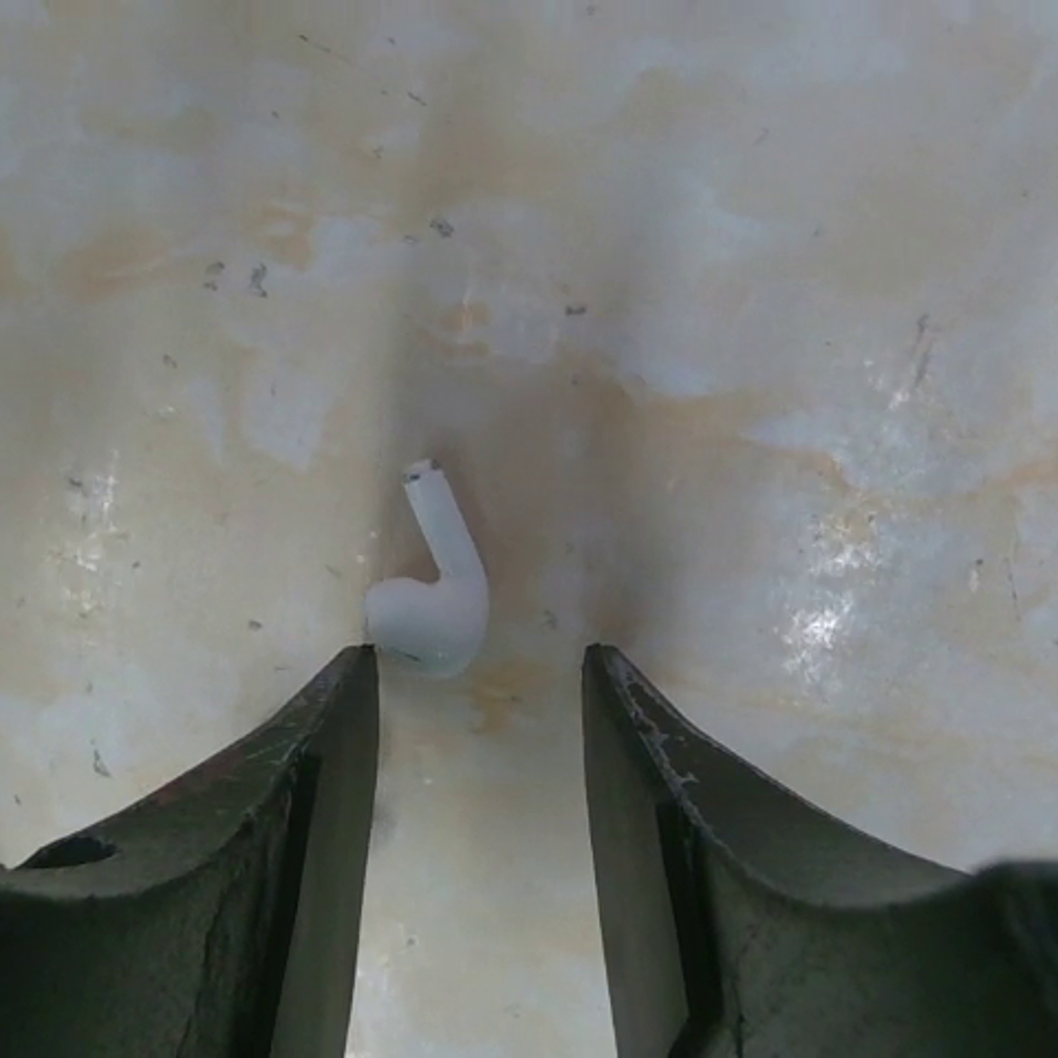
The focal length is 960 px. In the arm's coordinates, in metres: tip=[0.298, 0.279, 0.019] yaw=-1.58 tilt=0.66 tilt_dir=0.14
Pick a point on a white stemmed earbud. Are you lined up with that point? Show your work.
White stemmed earbud: at (426, 618)
Spot straight below the gripper: (485, 658)
Offset right in the picture: about -0.009 m
Offset up in the picture: about 0.006 m
Picture right, in the arm's axes = (cos(yaw), sin(yaw)) = (cos(-1.58), sin(-1.58)) = (-0.009, -1.000)
Picture up, in the arm's axes = (-sin(yaw), cos(yaw)) = (1.000, -0.009)
Move = offset right * picture right + offset up * picture up = -0.009 * (-0.009, -1.000) + 0.006 * (1.000, -0.009) = (0.006, 0.009) m
Target = tip + move = (0.298, 0.279) + (0.006, 0.009) = (0.304, 0.288) m
Distance to move = sqrt(0.006^2 + 0.009^2) = 0.011 m
Lined up (within 0.02 m)? 0.011 < 0.02, so yes
